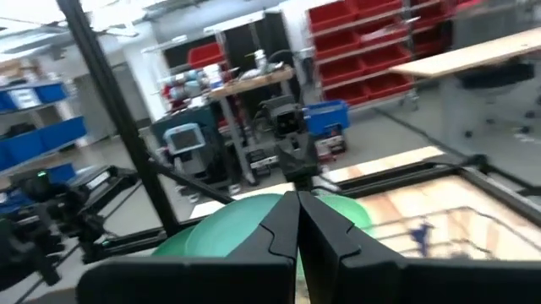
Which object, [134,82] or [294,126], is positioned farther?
[134,82]

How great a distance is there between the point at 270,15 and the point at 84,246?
3.873 metres

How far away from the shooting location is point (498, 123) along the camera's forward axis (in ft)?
8.343

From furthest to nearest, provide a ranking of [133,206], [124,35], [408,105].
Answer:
[124,35], [408,105], [133,206]

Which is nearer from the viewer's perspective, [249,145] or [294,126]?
[294,126]

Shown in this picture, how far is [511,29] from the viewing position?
97.95 inches

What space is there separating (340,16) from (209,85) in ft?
6.331

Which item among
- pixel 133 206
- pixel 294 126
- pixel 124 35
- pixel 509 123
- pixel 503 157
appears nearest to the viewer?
pixel 294 126

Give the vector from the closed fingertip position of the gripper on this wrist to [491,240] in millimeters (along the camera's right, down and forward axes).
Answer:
(358, 127, 344)

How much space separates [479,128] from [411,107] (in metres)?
1.147

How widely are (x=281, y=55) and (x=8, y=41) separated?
3942 millimetres

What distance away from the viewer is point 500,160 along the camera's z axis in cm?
201.8

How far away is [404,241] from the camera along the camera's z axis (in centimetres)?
50.3

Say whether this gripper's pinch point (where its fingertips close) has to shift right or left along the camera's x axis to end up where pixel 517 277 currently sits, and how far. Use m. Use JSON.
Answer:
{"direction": "right", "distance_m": 0.021}

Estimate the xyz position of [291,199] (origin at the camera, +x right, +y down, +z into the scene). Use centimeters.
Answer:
(0.7, 1.6, 9.4)

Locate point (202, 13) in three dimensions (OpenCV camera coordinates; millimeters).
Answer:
(-1107, -2239, 4310)

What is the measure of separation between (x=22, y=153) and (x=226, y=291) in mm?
3542

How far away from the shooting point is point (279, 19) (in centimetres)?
386.7

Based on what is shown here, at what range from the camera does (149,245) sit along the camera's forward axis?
72.6cm

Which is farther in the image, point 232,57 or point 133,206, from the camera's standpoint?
point 232,57

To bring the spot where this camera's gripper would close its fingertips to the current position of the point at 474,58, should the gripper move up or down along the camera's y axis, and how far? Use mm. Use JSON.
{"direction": "up", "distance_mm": 659}

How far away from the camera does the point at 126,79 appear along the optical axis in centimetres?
449.5

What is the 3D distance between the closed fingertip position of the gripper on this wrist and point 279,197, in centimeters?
53.1

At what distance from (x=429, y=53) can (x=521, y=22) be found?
118.9 cm

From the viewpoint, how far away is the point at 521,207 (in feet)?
1.599

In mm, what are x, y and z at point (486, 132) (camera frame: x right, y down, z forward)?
(1956, -197, 2462)

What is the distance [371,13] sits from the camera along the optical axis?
10.580ft
